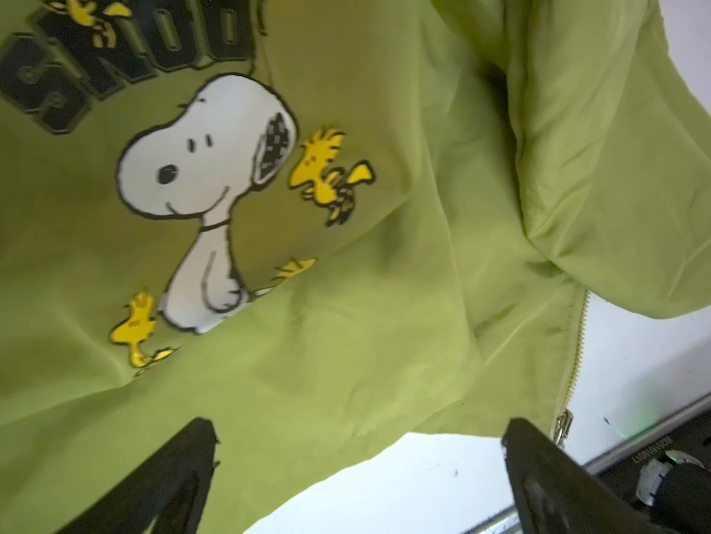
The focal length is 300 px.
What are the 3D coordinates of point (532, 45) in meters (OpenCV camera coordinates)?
(0.087, -0.102, 0.145)

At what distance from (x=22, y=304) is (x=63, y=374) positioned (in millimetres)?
39

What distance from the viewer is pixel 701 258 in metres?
0.206

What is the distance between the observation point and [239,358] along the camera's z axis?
19.1 cm

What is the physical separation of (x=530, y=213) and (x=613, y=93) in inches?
2.78

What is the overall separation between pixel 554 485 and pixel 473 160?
0.173 meters

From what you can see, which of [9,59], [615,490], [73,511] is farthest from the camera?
[615,490]

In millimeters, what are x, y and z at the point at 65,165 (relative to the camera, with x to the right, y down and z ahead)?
(-163, -53, 170)

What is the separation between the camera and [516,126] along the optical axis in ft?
0.557

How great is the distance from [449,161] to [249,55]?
0.134m

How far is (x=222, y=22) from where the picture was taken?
0.169 m

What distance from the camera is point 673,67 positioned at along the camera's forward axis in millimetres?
226

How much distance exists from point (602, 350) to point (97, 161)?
1.262 feet

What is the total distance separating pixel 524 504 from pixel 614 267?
0.201m

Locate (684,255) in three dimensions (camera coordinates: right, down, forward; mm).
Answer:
(237, -8, 209)

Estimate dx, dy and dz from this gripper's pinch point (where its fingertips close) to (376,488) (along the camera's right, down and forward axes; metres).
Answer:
(0.015, 0.106, 0.130)

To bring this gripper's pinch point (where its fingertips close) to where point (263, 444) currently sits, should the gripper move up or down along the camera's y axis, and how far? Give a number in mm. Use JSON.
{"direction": "down", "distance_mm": 62}

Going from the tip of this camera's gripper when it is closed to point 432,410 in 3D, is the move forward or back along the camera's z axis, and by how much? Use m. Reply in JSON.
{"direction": "forward", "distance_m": 0.105}

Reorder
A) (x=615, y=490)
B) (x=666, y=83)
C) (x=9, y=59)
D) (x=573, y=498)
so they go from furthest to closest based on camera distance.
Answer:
(x=615, y=490)
(x=666, y=83)
(x=9, y=59)
(x=573, y=498)

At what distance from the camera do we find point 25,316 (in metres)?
0.156

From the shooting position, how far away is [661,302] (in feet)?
0.685

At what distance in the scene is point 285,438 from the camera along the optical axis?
20.4 cm

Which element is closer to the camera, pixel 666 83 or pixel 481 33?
pixel 481 33

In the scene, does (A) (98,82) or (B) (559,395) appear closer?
(A) (98,82)

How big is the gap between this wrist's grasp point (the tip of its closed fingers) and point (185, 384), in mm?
146

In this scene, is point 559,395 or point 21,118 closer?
point 21,118

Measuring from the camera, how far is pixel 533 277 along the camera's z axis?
22.7 cm
